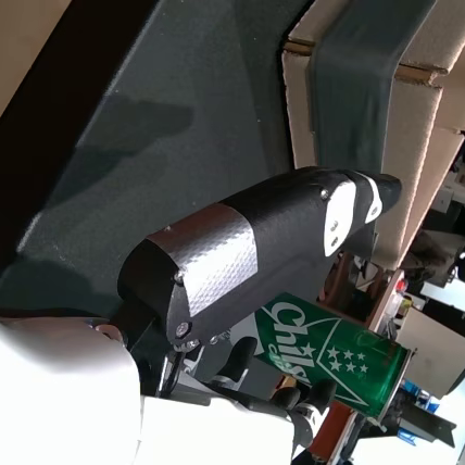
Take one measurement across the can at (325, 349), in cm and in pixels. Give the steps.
True size ≈ 4.7 cm
Opposite edges: (309, 383), (341, 319)
Size in the image = √((341 − 309)² + (383 − 319)²) = 72 px
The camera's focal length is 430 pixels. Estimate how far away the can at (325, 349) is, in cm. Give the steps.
Distance = focal length × true size ÷ size in the image = 430 × 4.7 ÷ 72 = 28.1 cm
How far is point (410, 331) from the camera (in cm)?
195.2
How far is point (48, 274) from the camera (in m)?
0.159
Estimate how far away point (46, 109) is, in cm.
15.2
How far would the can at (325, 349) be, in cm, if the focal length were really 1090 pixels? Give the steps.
Distance = focal length × true size ÷ size in the image = 1090 × 4.7 ÷ 72 = 71.2 cm
